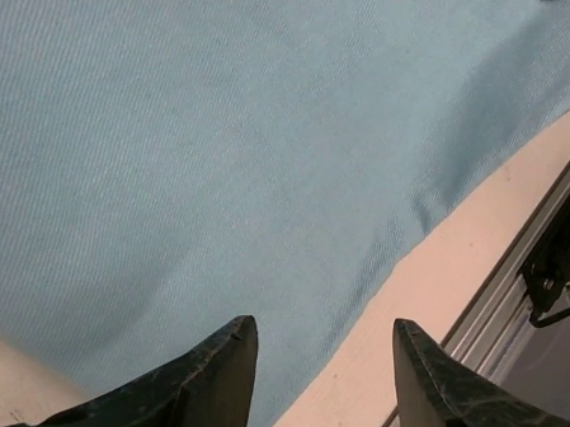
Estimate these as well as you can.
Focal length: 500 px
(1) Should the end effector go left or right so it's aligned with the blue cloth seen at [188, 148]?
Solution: left
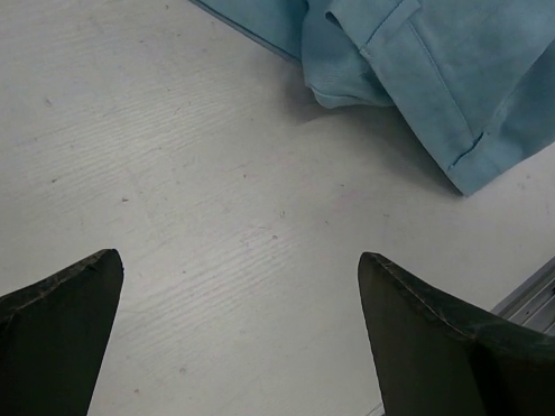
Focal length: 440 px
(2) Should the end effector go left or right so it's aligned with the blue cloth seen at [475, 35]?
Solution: right
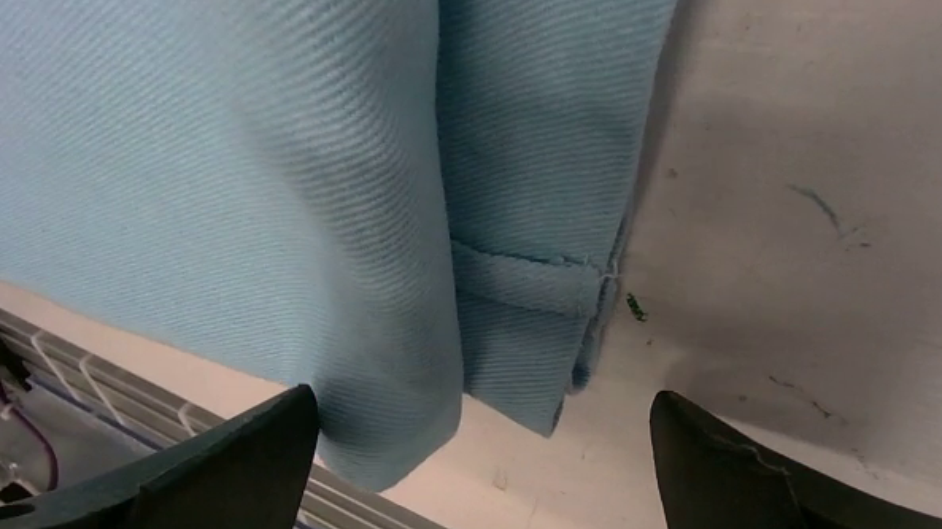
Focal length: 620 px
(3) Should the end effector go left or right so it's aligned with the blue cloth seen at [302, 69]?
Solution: left
